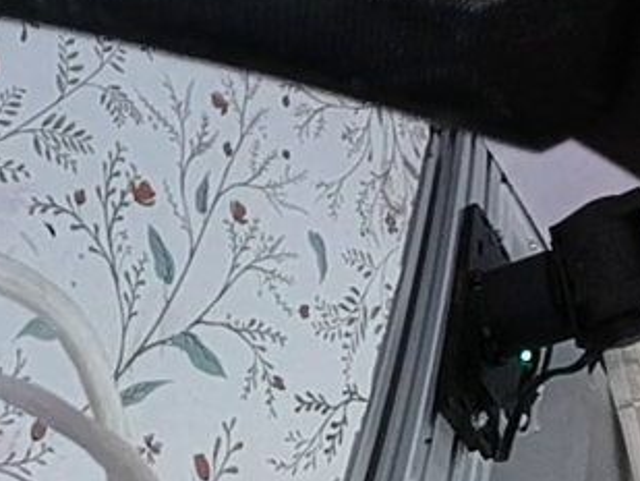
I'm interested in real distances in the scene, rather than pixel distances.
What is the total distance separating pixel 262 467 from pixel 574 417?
44.3 cm

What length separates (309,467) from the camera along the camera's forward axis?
30.0cm

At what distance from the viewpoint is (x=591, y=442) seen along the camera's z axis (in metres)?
0.655

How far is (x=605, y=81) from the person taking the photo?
0.179ft

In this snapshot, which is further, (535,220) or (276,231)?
(535,220)

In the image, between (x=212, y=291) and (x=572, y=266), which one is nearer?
(x=212, y=291)

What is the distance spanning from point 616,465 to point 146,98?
0.660 metres

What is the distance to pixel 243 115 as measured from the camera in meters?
0.348

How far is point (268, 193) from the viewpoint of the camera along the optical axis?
341mm

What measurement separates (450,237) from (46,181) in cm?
33.1

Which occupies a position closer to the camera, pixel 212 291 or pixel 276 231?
pixel 212 291

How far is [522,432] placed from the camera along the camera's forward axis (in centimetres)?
50.8

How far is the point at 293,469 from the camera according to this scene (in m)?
0.291

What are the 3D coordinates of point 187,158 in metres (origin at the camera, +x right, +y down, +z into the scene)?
(-0.057, -0.036, 0.301)

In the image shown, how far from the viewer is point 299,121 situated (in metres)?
0.390

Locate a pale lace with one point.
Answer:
(69, 316)

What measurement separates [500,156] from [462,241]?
19.1 cm

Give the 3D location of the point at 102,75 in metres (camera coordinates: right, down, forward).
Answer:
(-0.088, -0.068, 0.275)
